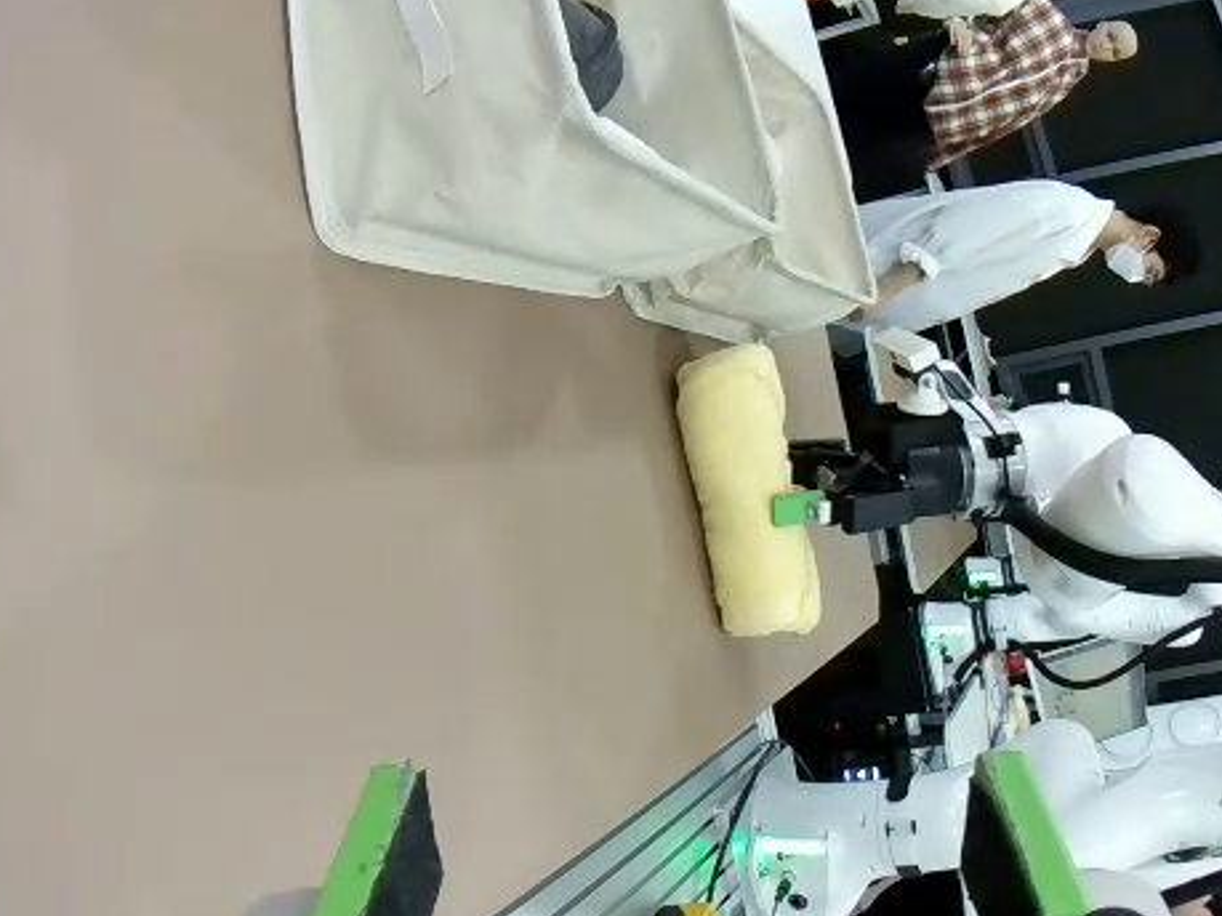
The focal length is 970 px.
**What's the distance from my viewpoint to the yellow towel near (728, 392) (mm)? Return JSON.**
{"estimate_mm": 684}

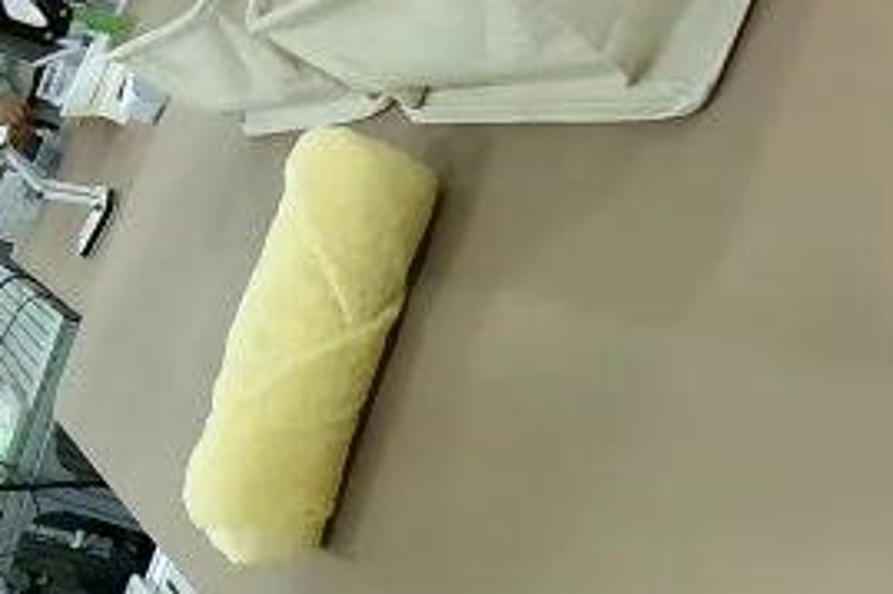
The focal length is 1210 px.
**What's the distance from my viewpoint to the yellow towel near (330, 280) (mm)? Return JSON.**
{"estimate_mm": 590}

